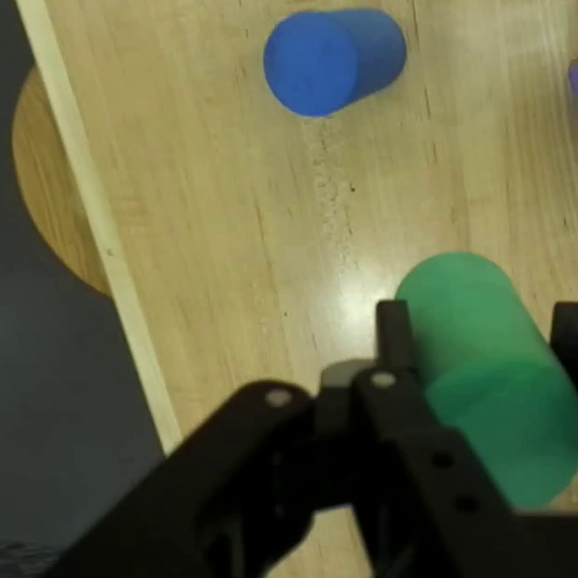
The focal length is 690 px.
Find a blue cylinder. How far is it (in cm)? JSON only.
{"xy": [335, 50], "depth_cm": 25.8}
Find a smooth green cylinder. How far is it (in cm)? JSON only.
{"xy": [502, 396], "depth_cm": 13.8}
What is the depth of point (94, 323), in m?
1.733
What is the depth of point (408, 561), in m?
0.085
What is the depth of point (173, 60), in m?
0.363
